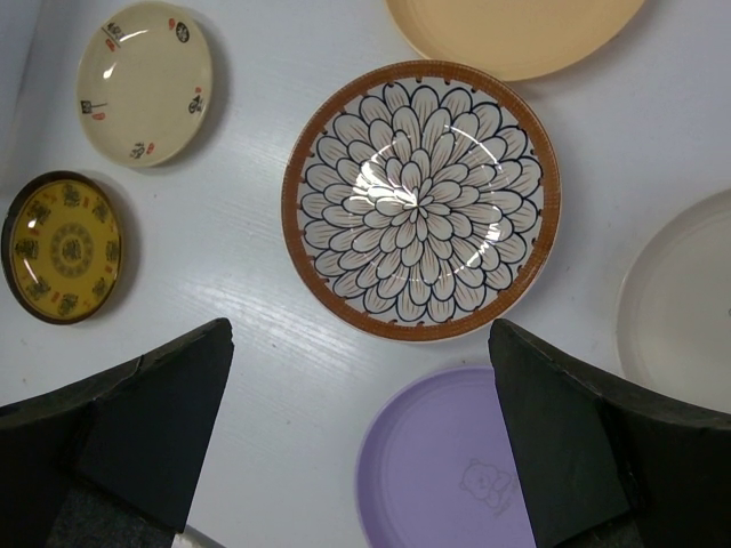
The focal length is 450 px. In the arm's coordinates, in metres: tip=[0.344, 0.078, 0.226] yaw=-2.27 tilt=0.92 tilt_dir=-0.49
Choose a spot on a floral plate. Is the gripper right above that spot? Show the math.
Floral plate: at (419, 200)
Going straight down, the gripper lands at: (439, 299)
Error right in the picture: about -0.016 m
Error up in the picture: about 0.077 m
Picture right, in the arm's axes = (cos(yaw), sin(yaw)) = (cos(-2.27), sin(-2.27)) = (-0.644, -0.765)
Picture up, in the arm's axes = (-sin(yaw), cos(yaw)) = (0.765, -0.644)
Move = error right * picture right + error up * picture up = -0.016 * (-0.644, -0.765) + 0.077 * (0.765, -0.644) = (0.069, -0.037) m
Goal = tip + move = (0.344, 0.078) + (0.069, -0.037) = (0.413, 0.041) m
Length of the move = sqrt(0.069^2 + (-0.037)^2) = 0.078 m
Lined up (within 0.02 m)? 0.078 >= 0.02, so no
